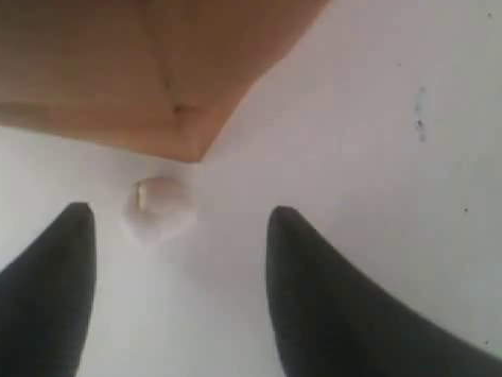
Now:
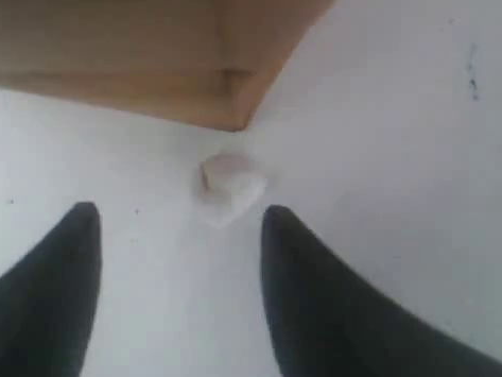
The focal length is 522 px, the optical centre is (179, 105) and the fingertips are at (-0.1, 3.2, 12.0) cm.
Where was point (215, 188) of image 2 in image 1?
[144, 209]
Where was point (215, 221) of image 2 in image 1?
[142, 244]
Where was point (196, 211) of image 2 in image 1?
[127, 234]
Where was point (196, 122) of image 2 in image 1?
[147, 152]
